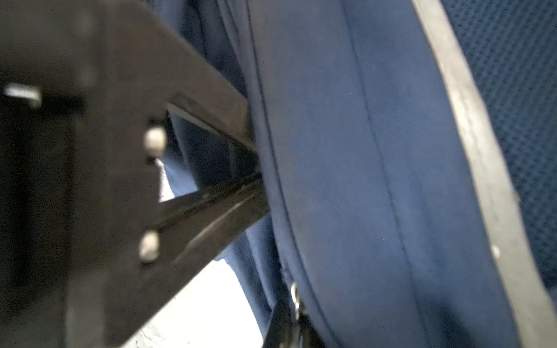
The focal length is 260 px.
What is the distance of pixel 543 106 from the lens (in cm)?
5.8

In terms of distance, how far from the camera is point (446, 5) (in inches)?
2.67

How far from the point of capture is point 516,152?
5.8cm

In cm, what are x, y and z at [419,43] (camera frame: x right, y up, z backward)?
(3.8, 3.3, -6.5)

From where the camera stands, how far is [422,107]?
63mm

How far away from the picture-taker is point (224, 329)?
0.192 meters

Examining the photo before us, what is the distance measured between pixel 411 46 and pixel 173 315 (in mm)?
225

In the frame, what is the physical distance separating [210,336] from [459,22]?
0.223 m

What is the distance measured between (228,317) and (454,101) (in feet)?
0.628

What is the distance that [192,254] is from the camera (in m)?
0.075

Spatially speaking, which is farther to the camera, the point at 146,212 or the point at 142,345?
the point at 142,345

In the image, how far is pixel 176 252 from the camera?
0.232ft

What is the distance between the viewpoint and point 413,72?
6.5 centimetres

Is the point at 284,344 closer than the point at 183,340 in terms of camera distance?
Yes

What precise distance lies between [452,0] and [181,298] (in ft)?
0.740

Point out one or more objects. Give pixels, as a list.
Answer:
- small metal ring [294, 293]

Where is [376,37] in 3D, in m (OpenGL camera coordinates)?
(0.028, 0.036, -0.070)
